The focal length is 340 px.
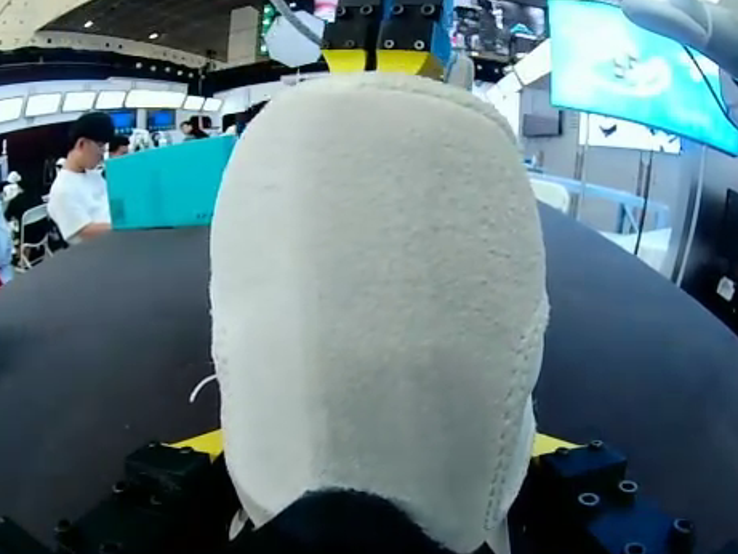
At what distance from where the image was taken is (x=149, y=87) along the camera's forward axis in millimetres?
5382

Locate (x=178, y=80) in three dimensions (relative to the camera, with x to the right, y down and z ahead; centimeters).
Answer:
(-439.8, -462.6, 598.0)

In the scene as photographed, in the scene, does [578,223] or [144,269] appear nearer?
[144,269]

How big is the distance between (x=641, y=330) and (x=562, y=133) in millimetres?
5678

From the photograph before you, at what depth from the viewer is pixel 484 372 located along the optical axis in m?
0.054

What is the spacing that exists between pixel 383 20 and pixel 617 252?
51.5cm

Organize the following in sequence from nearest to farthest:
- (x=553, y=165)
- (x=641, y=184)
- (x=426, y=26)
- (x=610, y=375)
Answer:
(x=426, y=26), (x=610, y=375), (x=641, y=184), (x=553, y=165)

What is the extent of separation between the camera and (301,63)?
4431mm

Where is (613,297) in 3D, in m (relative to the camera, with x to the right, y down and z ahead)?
(0.248, 0.016, 0.279)

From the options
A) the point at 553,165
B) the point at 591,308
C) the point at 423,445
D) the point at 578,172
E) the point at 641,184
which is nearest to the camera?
the point at 423,445

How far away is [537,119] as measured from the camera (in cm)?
505.8

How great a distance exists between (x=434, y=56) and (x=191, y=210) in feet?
1.568

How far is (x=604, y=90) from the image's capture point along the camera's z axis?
1143 mm

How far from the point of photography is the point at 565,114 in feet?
14.314

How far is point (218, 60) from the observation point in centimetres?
611.2

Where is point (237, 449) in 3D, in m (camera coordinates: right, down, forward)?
(-0.028, 0.036, 0.061)

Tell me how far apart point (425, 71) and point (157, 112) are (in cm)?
787.0

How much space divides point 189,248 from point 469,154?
40.3 centimetres

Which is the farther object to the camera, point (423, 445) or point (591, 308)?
point (591, 308)

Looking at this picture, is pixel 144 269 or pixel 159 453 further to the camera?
pixel 144 269

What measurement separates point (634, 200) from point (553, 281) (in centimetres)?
235.8

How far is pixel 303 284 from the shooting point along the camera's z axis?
0.055 meters

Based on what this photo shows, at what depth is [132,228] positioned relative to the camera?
507 millimetres
